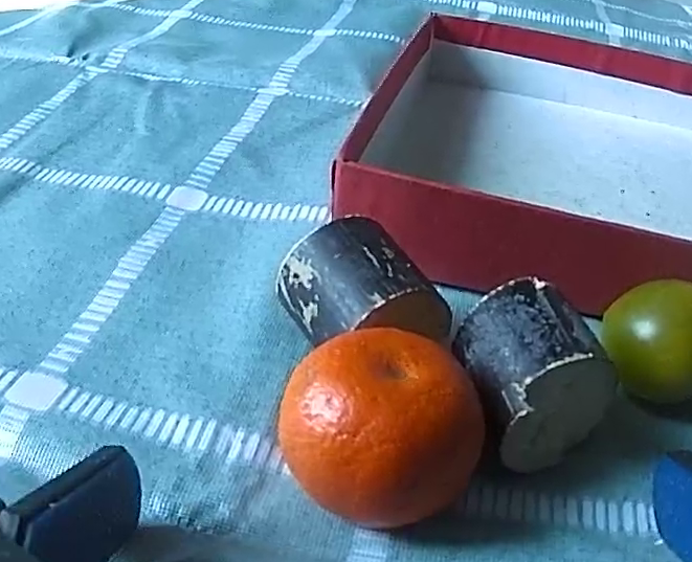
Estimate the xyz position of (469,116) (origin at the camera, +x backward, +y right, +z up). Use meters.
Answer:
(-0.346, 0.055, 0.075)

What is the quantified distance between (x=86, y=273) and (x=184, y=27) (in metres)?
0.247

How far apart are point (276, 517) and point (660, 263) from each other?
4.97 inches

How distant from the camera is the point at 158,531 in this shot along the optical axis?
6.08 inches

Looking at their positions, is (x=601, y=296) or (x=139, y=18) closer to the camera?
(x=601, y=296)

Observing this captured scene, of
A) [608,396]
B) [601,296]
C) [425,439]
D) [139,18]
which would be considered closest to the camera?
[425,439]

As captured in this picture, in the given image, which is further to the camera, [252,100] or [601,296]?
[252,100]

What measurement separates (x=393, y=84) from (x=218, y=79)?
105mm

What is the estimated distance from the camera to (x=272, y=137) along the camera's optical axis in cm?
31.5

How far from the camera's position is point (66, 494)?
0.113m

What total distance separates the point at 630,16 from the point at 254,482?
532mm

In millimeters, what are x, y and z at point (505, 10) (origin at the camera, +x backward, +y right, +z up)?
(-511, 109, 187)

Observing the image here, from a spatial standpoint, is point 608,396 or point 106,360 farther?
point 106,360

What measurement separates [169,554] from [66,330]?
0.268 feet

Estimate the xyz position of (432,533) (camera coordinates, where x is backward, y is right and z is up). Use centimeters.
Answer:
(-16.2, 1.8, -5.4)

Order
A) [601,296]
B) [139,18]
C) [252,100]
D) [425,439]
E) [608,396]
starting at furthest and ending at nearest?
1. [139,18]
2. [252,100]
3. [601,296]
4. [608,396]
5. [425,439]

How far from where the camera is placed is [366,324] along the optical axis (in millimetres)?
181

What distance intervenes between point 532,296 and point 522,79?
22.2 centimetres

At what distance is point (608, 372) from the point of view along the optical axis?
0.565 ft

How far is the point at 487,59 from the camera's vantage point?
374 mm

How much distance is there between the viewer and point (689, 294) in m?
0.193

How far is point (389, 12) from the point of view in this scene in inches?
18.95

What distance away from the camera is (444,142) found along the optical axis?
320 millimetres
